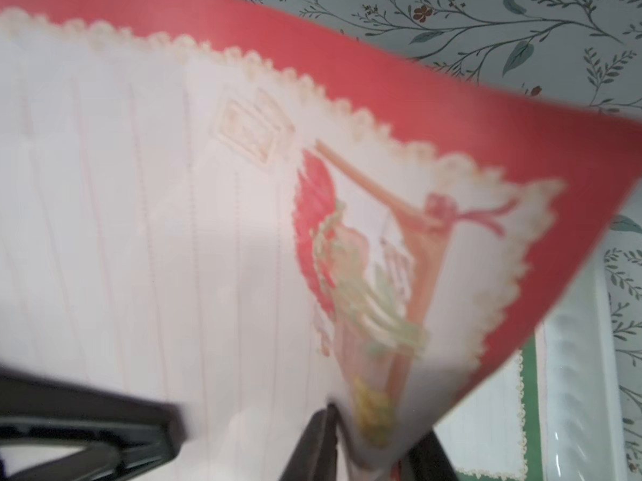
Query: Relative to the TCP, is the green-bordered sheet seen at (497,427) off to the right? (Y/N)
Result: Y.
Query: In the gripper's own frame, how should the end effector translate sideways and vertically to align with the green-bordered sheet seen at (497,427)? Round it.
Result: The in-plane displacement from the gripper axis to the green-bordered sheet seen at (497,427) amounts to 3 inches right and 5 inches down.
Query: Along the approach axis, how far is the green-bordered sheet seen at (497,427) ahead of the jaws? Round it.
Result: Along where the gripper points, the separation between its tips and the green-bordered sheet seen at (497,427) is 4 inches.
